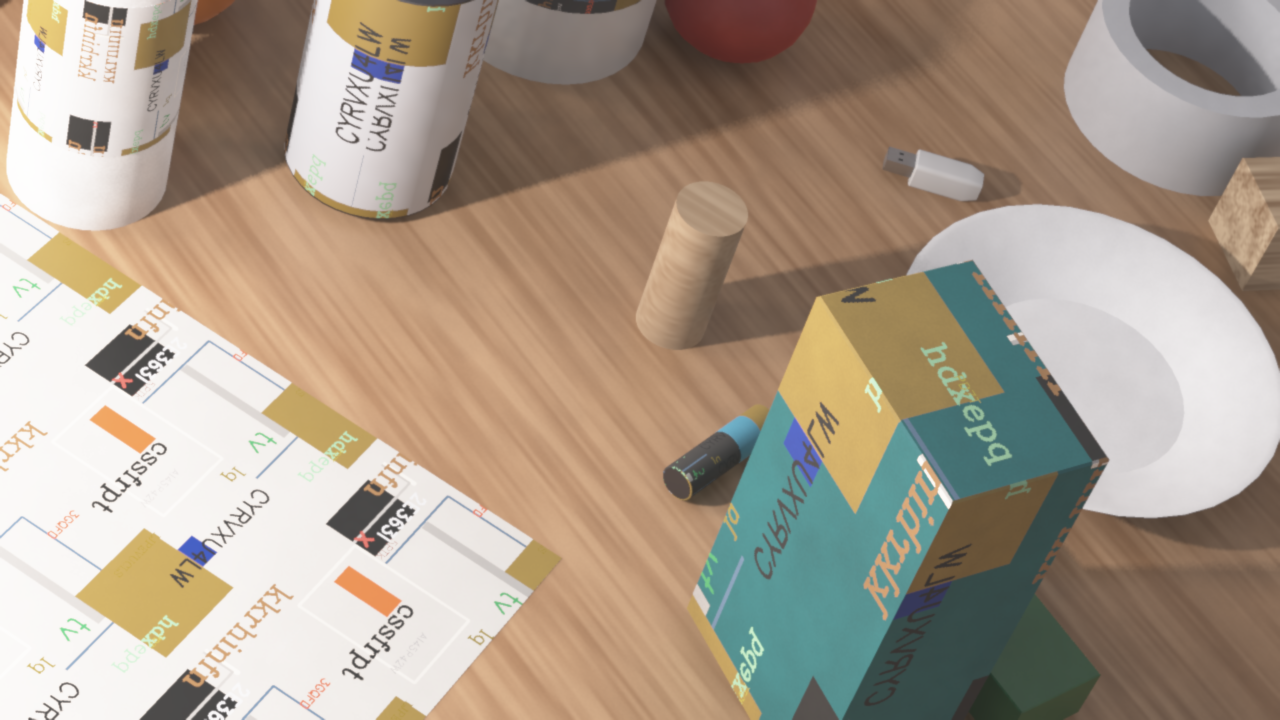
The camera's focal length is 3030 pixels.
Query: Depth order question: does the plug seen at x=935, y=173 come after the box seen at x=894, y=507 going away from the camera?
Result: Yes.
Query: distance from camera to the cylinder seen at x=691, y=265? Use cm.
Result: 112.1
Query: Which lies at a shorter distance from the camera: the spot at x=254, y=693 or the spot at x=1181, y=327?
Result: spot at x=254, y=693
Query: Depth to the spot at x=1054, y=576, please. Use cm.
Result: 112.8
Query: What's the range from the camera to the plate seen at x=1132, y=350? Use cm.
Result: 120.8
